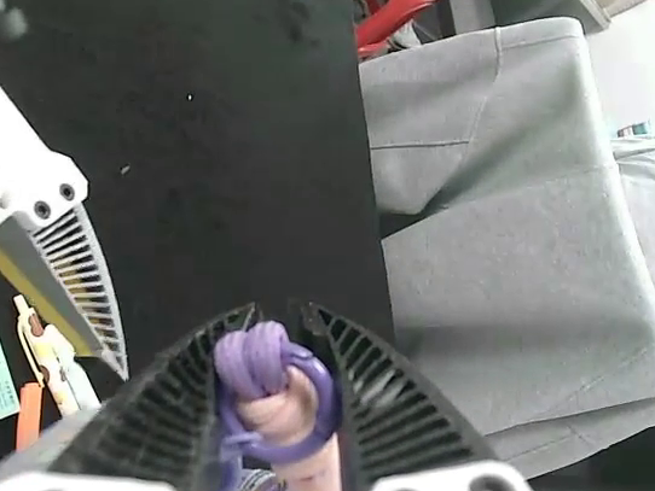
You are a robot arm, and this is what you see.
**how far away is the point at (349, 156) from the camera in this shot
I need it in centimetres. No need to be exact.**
Close to 67 centimetres.

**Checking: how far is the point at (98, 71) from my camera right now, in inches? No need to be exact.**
Estimated at 18 inches.

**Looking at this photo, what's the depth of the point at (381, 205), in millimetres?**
719 millimetres, roughly.

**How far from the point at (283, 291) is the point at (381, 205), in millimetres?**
It comes to 243 millimetres.

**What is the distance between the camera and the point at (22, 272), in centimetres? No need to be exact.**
About 18 centimetres.

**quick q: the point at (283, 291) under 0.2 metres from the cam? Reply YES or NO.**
NO.

